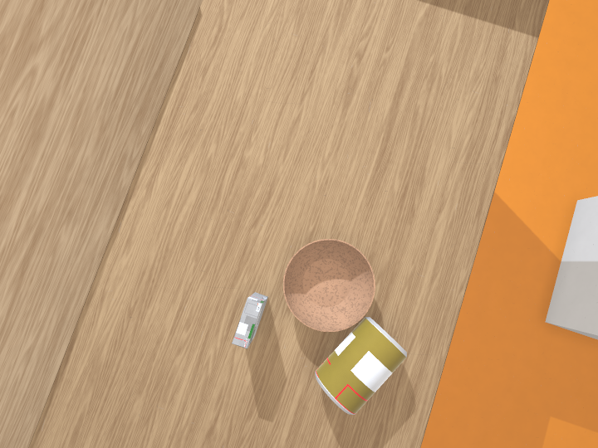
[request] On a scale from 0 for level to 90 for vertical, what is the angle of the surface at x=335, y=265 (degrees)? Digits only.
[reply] 1
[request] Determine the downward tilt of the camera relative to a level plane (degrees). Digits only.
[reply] 84
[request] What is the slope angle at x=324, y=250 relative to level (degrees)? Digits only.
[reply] 50
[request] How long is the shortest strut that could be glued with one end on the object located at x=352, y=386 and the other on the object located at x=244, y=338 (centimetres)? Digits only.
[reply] 10
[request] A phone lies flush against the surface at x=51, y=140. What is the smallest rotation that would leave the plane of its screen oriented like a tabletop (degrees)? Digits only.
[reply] 90
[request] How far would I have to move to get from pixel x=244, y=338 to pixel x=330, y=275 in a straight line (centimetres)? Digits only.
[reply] 16
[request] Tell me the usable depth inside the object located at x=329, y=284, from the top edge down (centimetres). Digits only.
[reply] 4
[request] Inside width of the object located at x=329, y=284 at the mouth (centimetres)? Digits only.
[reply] 12
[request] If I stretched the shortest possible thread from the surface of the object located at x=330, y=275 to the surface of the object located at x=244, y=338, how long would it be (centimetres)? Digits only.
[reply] 3
